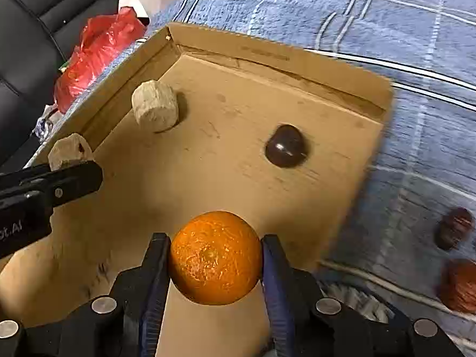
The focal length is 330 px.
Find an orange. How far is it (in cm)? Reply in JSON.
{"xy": [215, 257], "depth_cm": 10.3}
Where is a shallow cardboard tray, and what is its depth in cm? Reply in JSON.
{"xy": [236, 85], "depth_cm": 26.0}
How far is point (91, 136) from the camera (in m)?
0.264
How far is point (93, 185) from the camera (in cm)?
18.1
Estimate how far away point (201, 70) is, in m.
0.282
